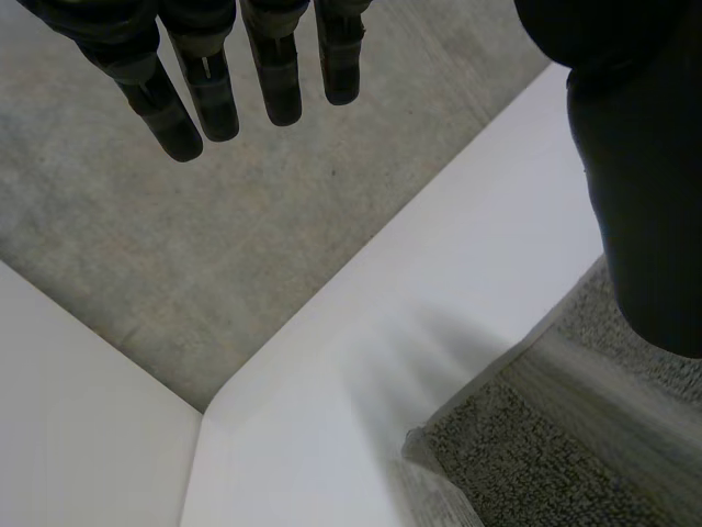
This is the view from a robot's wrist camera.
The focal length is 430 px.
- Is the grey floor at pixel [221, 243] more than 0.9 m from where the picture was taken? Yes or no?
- No
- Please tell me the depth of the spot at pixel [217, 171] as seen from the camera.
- 53.9 cm
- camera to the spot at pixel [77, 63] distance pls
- 48.2 cm
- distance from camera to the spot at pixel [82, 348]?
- 49.6 cm
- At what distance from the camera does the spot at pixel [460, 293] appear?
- 34.1 cm
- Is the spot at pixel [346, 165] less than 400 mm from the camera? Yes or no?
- No
